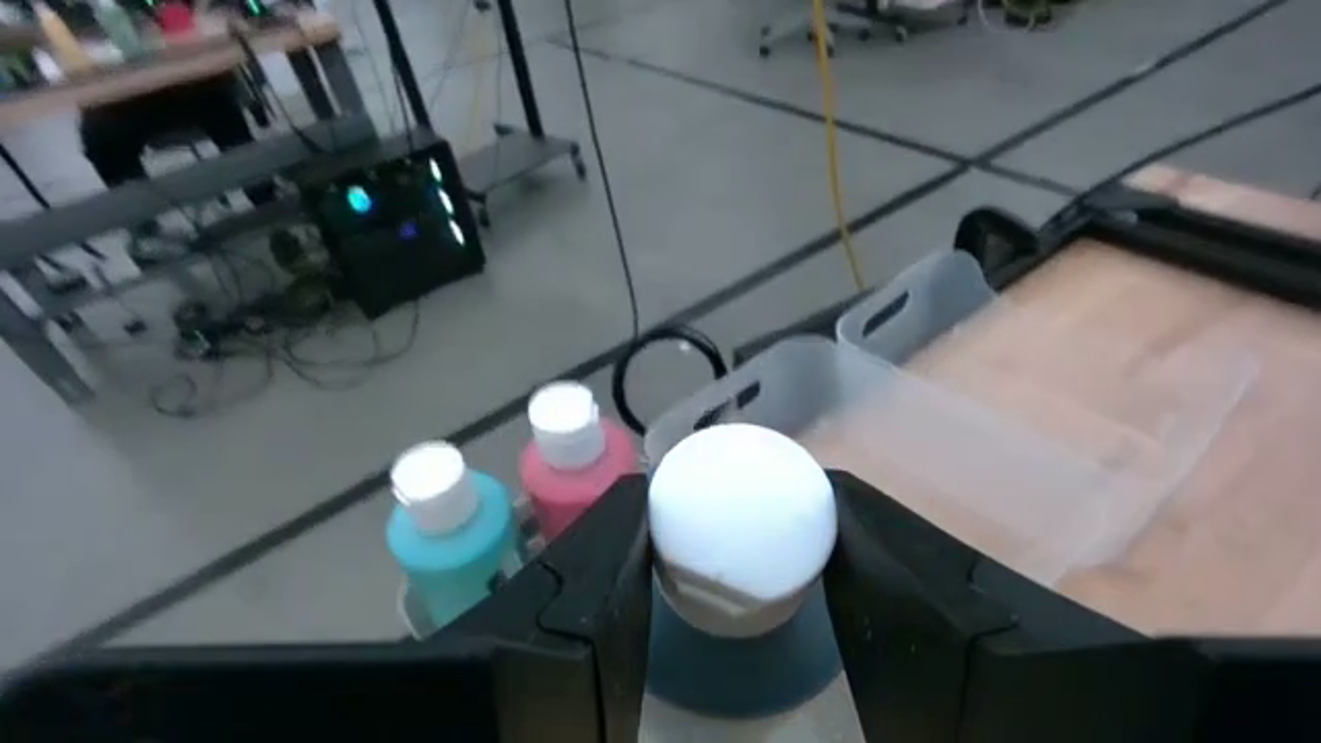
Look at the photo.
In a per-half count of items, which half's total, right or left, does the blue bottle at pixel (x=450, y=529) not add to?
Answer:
Right
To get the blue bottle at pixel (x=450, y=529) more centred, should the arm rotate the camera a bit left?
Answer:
Yes
